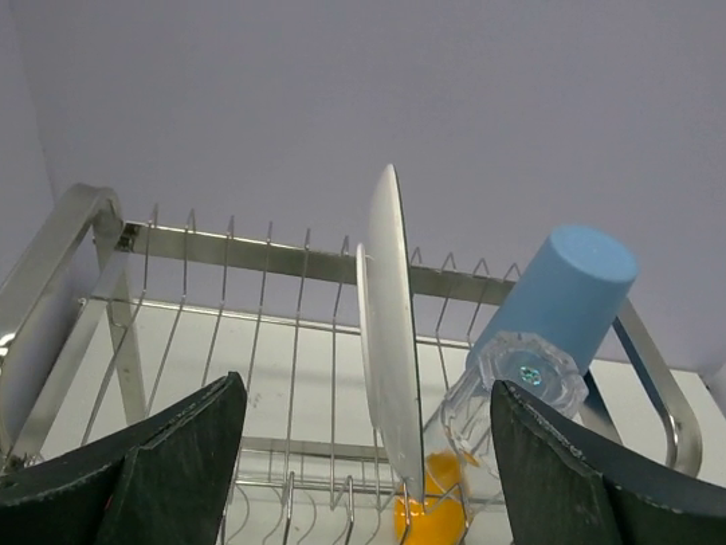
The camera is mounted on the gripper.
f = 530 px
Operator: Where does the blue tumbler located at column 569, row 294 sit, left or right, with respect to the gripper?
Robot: right
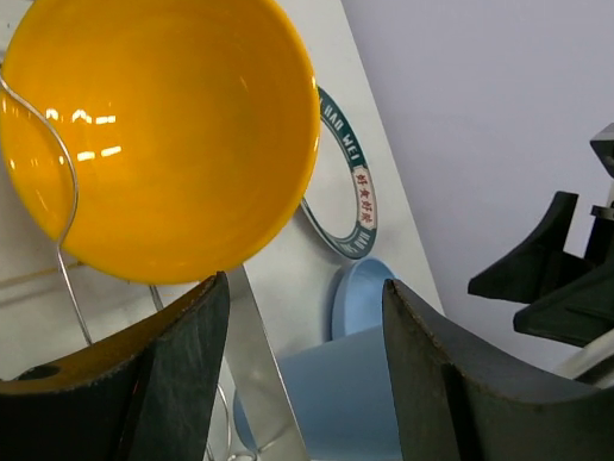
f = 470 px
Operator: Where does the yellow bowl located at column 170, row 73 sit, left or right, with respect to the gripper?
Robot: left
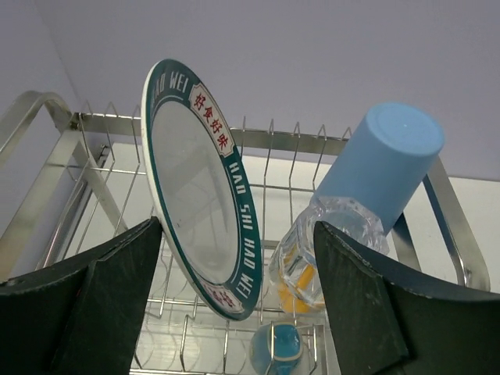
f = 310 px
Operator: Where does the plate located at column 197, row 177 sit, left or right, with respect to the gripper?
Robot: left
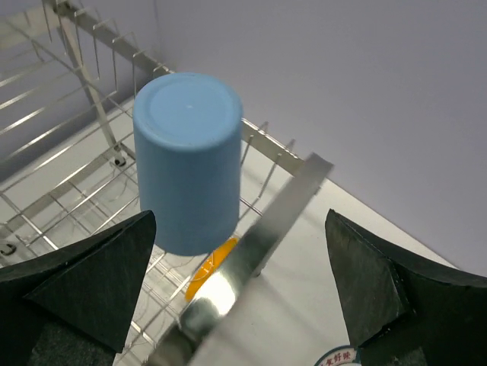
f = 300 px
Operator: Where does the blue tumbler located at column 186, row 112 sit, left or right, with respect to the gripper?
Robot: left
